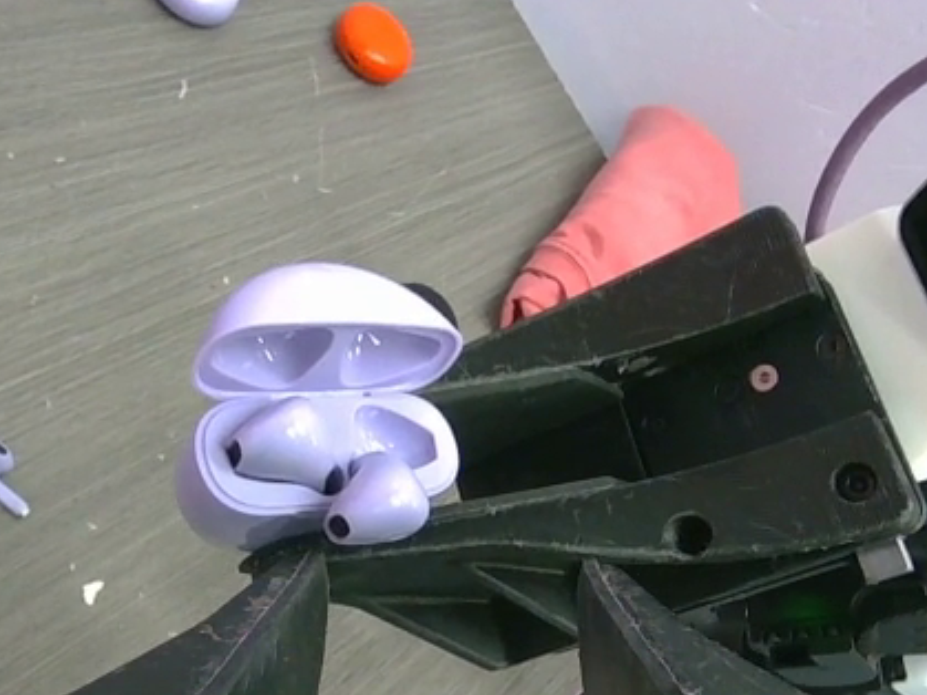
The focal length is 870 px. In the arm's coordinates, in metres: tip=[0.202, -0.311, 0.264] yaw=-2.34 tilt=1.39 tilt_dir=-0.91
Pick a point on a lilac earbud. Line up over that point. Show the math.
Lilac earbud: at (383, 505)
Going straight down, the gripper lands at: (376, 607)
Gap right in the image ≈ -0.017 m
Gap up in the image ≈ 0.006 m
Image right, in the arm's axes = (cos(yaw), sin(yaw)) = (cos(-2.34), sin(-2.34)) = (-0.696, -0.718)
Image up, in the arm's axes = (-sin(yaw), cos(yaw)) = (0.718, -0.696)
Move = gap right * image right + gap up * image up = -0.017 * (-0.696, -0.718) + 0.006 * (0.718, -0.696) = (0.016, 0.008) m
New position = tip + move = (0.202, -0.311) + (0.016, 0.008) = (0.218, -0.303) m
Length of the move = sqrt(0.016^2 + 0.008^2) = 0.018 m
Lined up to begin with (within 0.02 m)? 0.018 < 0.02, so yes
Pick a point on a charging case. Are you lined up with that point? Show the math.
Charging case: at (339, 337)
Going straight down, the gripper lands at: (376, 607)
Gap right in the image ≈ -0.031 m
Gap up in the image ≈ 0.029 m
Image right, in the arm's axes = (cos(yaw), sin(yaw)) = (cos(-2.34), sin(-2.34)) = (-0.696, -0.718)
Image up, in the arm's axes = (-sin(yaw), cos(yaw)) = (0.718, -0.696)
Move = gap right * image right + gap up * image up = -0.031 * (-0.696, -0.718) + 0.029 * (0.718, -0.696) = (0.042, 0.002) m
New position = tip + move = (0.202, -0.311) + (0.042, 0.002) = (0.244, -0.309) m
Length of the move = sqrt(0.042^2 + 0.002^2) = 0.042 m
Lined up (within 0.02 m)? 0.042 >= 0.02, so no
